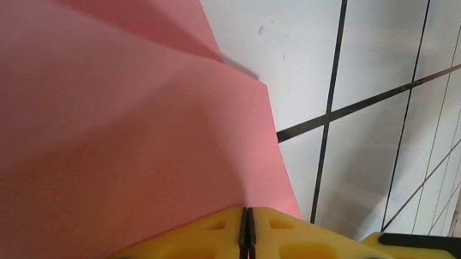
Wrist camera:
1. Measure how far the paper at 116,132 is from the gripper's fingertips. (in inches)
2.0 in
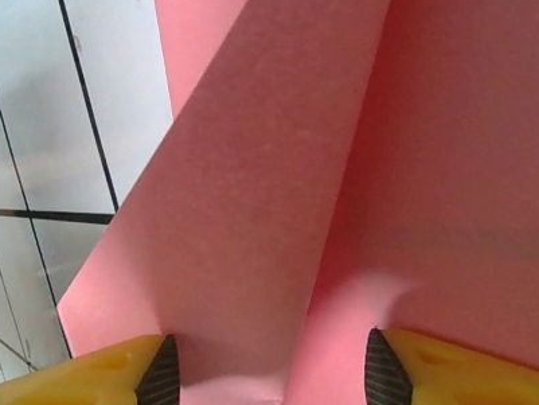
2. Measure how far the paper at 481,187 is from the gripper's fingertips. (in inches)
1.8 in
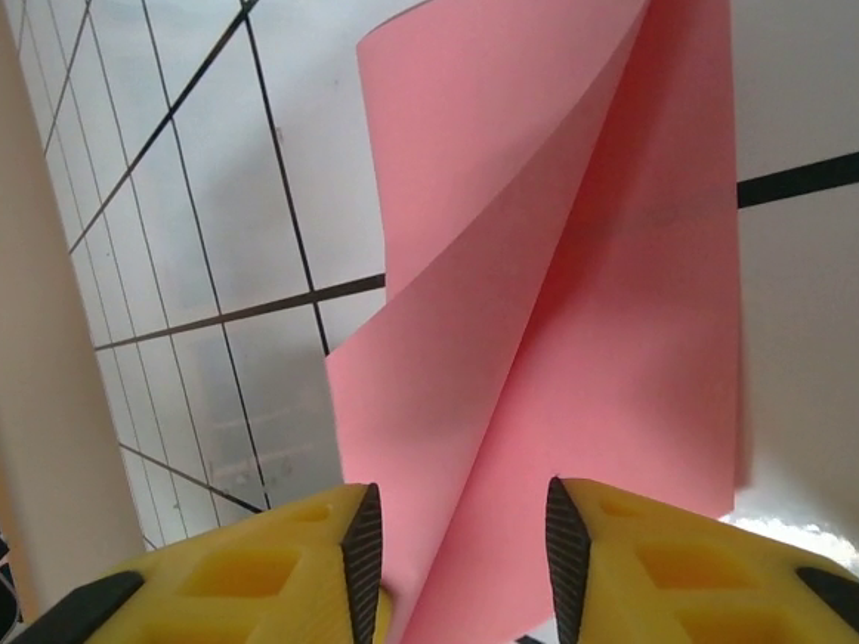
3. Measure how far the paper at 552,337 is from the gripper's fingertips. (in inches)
1.7 in
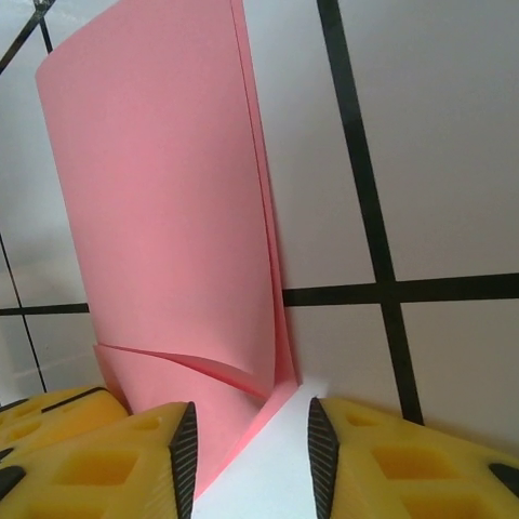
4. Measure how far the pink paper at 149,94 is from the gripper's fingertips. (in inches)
3.3 in
